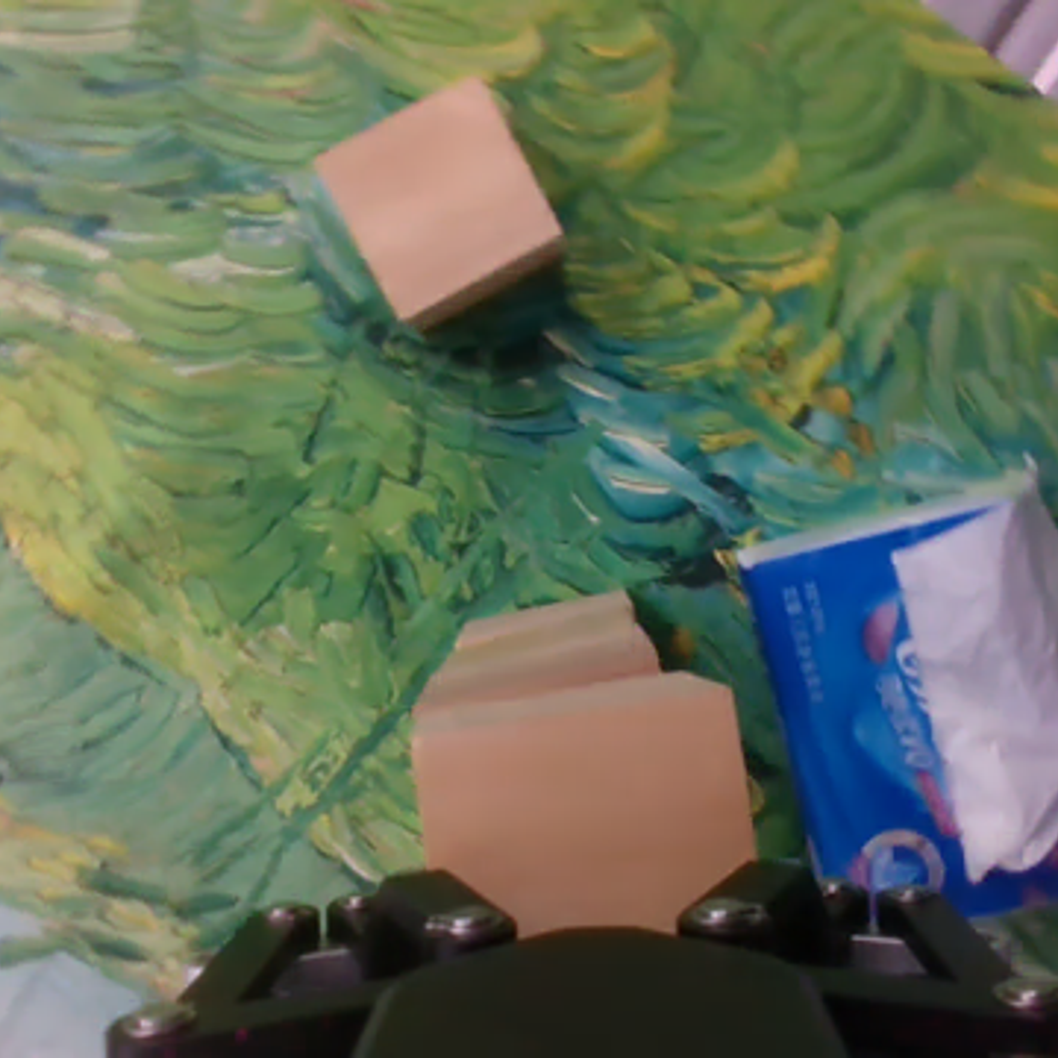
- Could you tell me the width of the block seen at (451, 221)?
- Roughly 6.0 cm
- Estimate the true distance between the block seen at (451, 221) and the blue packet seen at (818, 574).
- Roughly 16.9 cm
